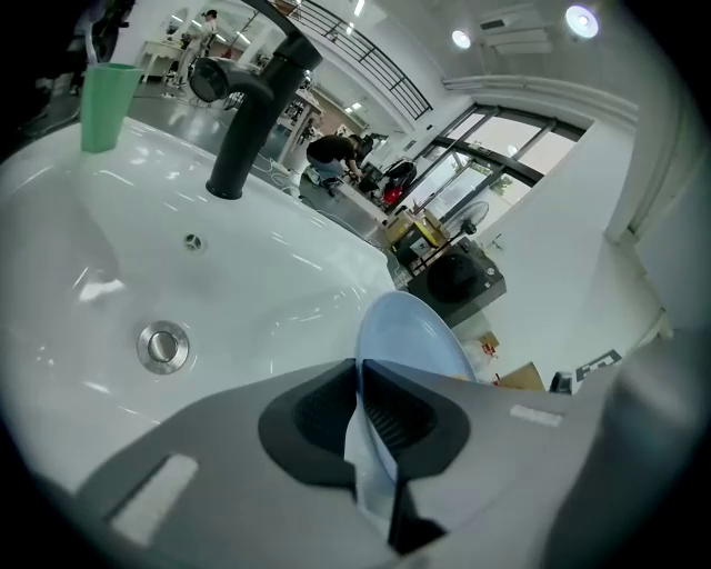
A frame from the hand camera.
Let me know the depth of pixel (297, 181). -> 1.53 m
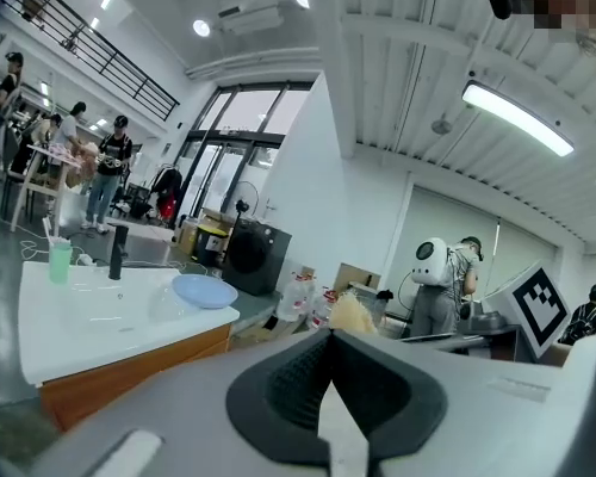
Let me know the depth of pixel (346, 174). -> 2.67 m
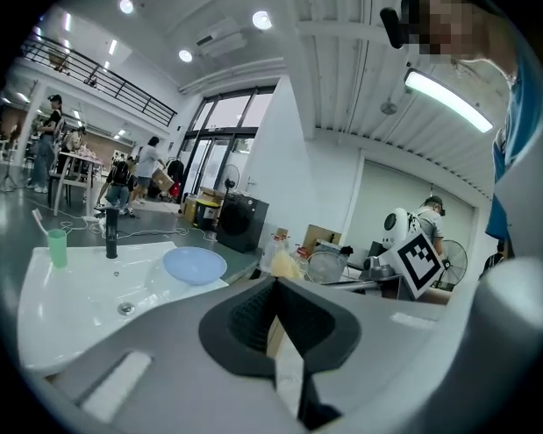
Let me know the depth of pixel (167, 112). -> 3.66 m
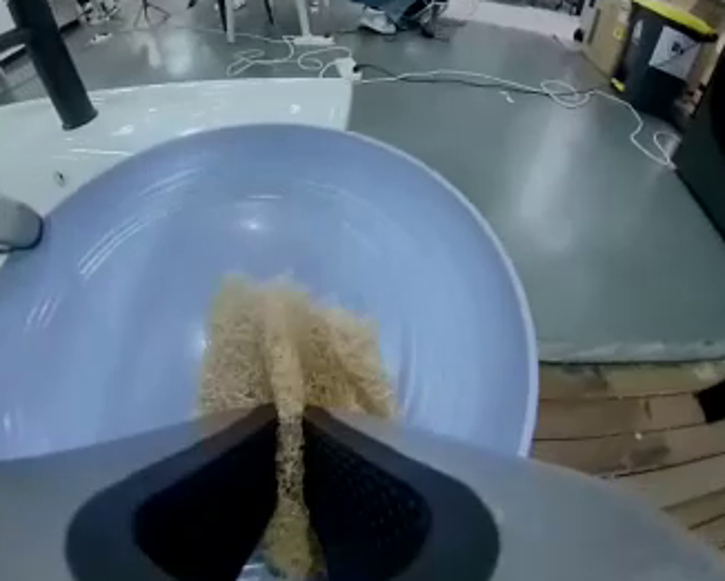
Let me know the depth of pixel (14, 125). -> 0.26 m
